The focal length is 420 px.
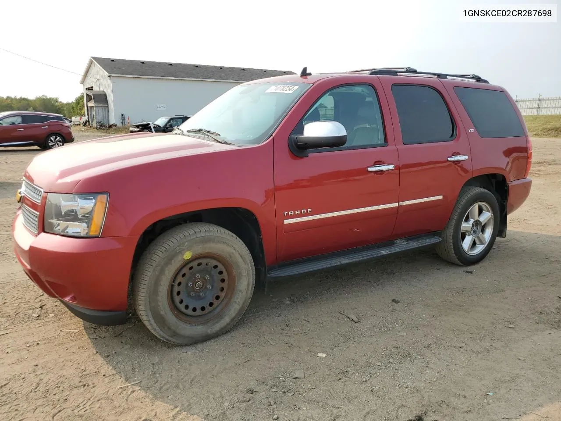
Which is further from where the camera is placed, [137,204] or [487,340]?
[487,340]

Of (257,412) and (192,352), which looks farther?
(192,352)

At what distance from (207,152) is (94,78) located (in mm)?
37532

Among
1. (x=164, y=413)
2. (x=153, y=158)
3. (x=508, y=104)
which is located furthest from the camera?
(x=508, y=104)

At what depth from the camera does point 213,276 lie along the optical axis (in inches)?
123

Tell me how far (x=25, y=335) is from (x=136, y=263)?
1.08 meters

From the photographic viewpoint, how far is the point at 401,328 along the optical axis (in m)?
3.38

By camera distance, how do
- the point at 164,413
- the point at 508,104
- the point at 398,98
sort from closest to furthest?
the point at 164,413 → the point at 398,98 → the point at 508,104

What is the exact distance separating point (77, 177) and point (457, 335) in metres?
2.96

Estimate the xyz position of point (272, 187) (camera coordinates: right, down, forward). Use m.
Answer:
(-0.06, -0.17, 3.17)

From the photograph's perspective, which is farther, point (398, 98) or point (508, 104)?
point (508, 104)

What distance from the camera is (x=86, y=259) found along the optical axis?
102 inches

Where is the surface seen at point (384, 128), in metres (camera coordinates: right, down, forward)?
(0.93, -0.74, 3.81)

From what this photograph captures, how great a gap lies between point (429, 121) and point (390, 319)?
196cm

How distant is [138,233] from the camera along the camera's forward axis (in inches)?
107

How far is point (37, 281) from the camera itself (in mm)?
2812

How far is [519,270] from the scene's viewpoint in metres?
4.64

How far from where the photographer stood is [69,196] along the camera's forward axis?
8.63ft

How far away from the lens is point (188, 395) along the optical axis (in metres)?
2.56

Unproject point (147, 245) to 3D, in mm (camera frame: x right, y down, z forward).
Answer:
(-959, 253, 3043)

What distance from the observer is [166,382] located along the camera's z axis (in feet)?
8.80

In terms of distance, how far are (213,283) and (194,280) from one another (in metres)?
0.16

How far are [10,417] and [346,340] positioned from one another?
2.16 m
